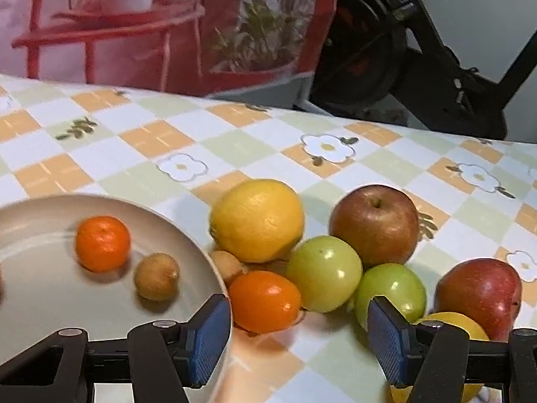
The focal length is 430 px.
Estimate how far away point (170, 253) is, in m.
0.259
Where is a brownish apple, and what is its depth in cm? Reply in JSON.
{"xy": [375, 225], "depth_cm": 27.1}
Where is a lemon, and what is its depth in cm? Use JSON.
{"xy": [257, 219], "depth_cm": 26.2}
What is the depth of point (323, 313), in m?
0.270
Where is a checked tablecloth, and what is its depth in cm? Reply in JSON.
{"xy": [248, 143], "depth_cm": 41.2}
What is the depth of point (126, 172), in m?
0.338
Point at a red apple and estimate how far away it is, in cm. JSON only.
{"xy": [478, 291], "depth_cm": 23.9}
